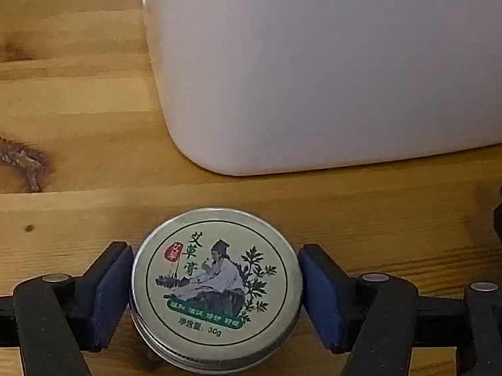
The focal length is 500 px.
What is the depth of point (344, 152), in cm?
21.1
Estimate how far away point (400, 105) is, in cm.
18.9
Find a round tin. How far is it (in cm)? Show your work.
Location: (216, 278)
Edges: (132, 286), (301, 295)
Span in the image = √((301 − 132)² + (295 − 286)²) = 169 px
Real span ≈ 4.6 cm
Depth = focal length × real span ÷ span in the image = 500 × 4.6 ÷ 169 = 13.6 cm
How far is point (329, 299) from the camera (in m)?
0.109
